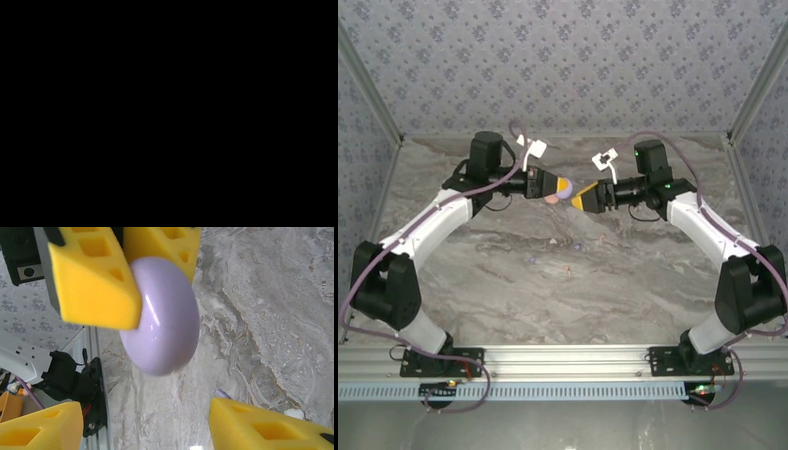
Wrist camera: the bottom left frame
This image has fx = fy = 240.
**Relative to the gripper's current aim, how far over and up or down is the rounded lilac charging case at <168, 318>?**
1 centimetre right; 4 centimetres up

